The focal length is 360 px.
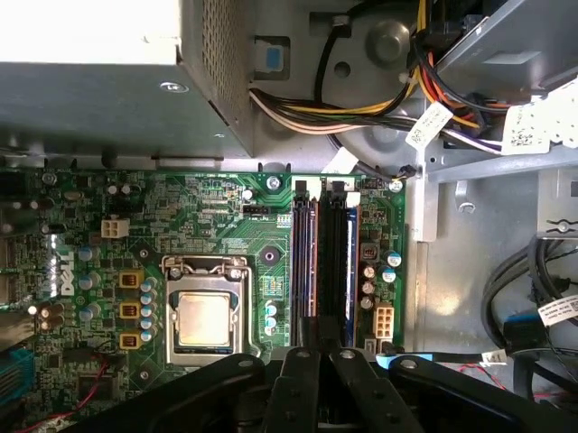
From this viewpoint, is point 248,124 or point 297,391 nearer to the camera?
point 297,391

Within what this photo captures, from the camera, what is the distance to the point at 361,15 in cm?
21.5

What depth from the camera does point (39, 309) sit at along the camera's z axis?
8.34 inches

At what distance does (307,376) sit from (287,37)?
0.637ft

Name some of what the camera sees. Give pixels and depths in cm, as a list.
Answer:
- processor socket (205, 317): 21.0 cm

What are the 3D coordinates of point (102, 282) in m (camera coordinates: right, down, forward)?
(-0.112, 0.038, 0.213)

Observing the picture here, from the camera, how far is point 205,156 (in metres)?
0.211

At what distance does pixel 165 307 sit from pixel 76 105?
13.8 cm

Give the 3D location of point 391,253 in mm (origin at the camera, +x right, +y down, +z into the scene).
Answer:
(59, 19, 207)

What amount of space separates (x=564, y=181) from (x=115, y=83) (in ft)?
0.640

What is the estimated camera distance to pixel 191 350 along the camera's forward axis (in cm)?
21.3

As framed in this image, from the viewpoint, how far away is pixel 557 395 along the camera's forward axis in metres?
0.221

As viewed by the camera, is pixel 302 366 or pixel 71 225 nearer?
pixel 302 366

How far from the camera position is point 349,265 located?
0.619 feet

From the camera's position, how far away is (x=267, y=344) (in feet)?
0.710

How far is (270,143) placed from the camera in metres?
0.219

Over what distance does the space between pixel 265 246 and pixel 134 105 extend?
0.126m

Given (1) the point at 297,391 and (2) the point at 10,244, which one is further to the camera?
(2) the point at 10,244
